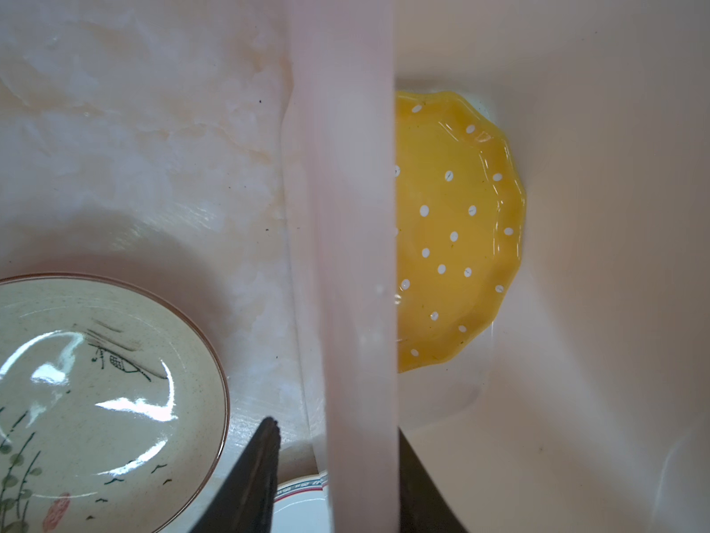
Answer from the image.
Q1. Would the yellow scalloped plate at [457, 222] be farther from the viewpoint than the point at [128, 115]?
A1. Yes.

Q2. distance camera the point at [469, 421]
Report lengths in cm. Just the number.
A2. 31.8

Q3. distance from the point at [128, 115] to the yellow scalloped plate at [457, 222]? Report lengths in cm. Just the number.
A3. 24.1

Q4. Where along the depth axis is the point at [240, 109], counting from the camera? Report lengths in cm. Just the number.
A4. 19.0

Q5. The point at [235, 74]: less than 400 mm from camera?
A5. Yes.

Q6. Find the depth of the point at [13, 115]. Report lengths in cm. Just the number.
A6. 14.7

